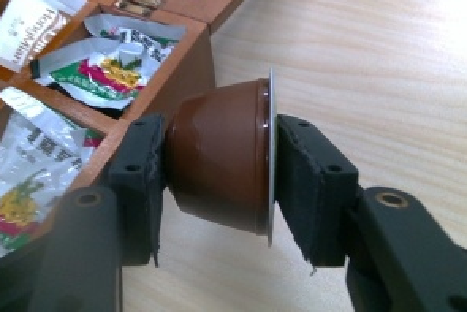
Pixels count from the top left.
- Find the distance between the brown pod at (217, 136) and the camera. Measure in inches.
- 3.5 in
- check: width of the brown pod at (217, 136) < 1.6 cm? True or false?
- False
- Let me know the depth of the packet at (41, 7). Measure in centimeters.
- 20.1 cm
